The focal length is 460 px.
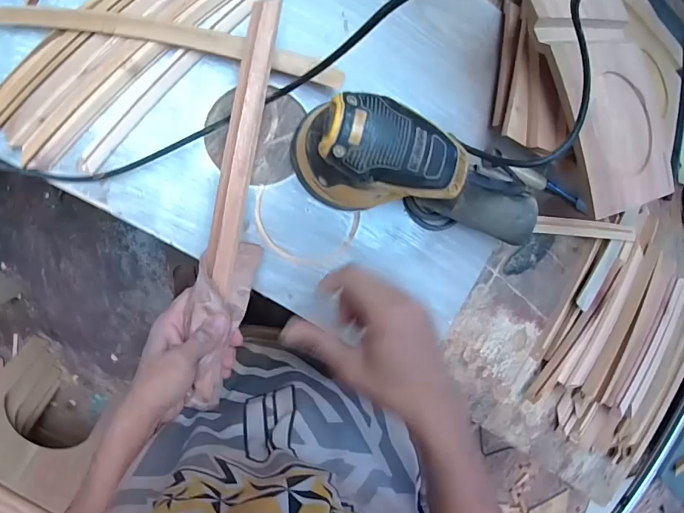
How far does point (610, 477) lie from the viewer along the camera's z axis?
0.670 m

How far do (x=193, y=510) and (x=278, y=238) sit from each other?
1.003 ft

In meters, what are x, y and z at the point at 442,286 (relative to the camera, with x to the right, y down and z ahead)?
(0.122, 0.032, 0.544)

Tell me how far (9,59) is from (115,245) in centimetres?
88.7

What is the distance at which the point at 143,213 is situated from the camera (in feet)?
1.460

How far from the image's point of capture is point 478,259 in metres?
0.549

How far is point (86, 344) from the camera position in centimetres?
119.1

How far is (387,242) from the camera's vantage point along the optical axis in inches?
20.35

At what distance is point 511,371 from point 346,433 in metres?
0.280

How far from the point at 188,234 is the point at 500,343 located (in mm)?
408

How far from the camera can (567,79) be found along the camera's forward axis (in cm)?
39.6

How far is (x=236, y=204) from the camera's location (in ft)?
1.281

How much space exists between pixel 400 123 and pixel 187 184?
22.9 cm

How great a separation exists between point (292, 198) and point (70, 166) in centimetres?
24.0

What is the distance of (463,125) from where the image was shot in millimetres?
527

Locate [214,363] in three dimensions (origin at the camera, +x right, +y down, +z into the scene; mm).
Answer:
(-117, 98, 401)

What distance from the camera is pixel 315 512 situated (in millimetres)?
261

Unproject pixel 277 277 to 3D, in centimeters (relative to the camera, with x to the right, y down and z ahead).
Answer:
(-6.9, 2.3, 48.7)
